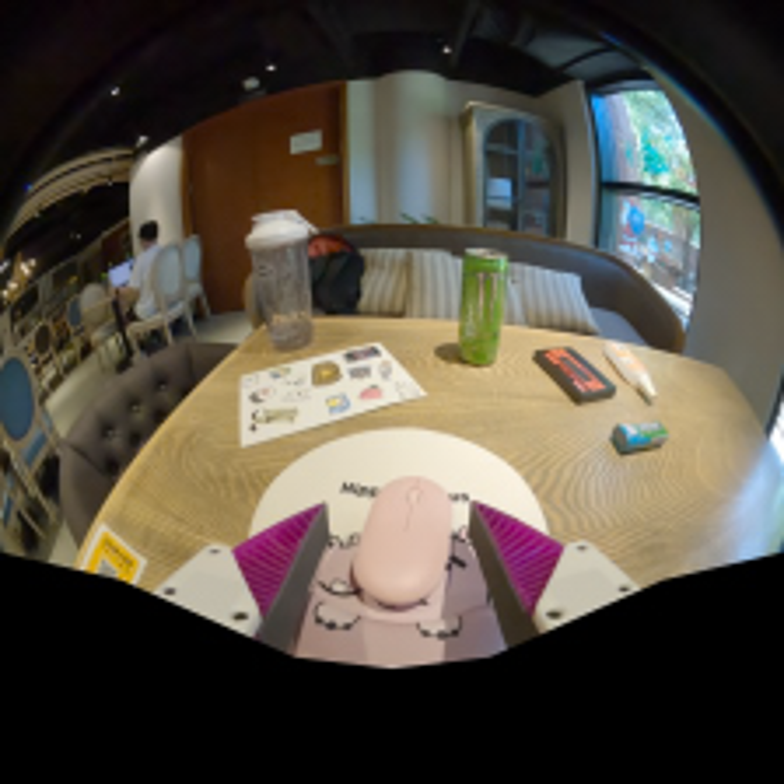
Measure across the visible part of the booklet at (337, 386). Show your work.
Actual size ≈ 21.6 cm
Edge pixels: (241, 412), (404, 369)
Size in the image = √((404 − 241)² + (412 − 369)²) = 169 px
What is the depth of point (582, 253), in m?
1.151
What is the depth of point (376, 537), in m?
0.186
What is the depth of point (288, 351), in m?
0.467
